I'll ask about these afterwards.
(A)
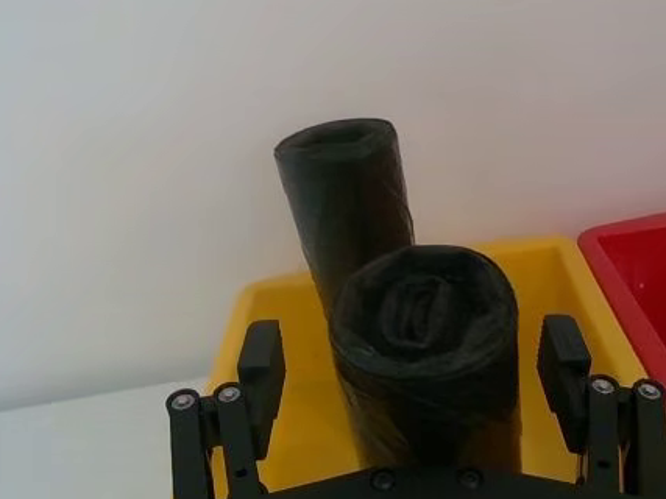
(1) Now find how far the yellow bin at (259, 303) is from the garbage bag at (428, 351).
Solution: roughly 9.2 in
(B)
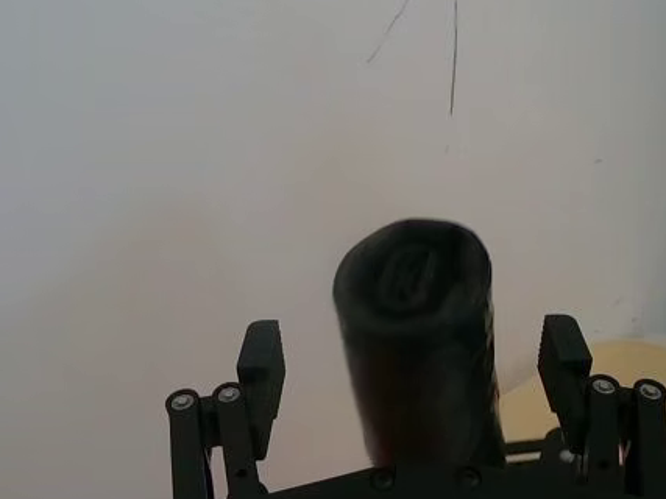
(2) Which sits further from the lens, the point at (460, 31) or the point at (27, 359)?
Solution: the point at (460, 31)
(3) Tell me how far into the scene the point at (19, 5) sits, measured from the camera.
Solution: roughly 9.2 in
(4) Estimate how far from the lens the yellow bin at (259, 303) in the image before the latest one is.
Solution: roughly 13.7 in
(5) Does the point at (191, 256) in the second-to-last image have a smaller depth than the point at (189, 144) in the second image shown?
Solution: no
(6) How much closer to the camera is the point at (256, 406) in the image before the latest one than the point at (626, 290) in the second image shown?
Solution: 17.2 in
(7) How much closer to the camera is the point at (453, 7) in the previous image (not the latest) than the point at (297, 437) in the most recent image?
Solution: 3.1 in
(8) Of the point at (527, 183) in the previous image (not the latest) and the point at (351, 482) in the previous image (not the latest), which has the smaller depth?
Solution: the point at (351, 482) in the previous image (not the latest)
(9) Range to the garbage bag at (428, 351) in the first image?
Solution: roughly 4.8 in
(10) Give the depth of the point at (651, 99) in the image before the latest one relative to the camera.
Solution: roughly 12.3 in
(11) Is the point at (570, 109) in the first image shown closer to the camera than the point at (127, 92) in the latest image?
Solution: no
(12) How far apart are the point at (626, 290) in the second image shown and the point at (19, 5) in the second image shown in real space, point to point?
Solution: roughly 21.9 in
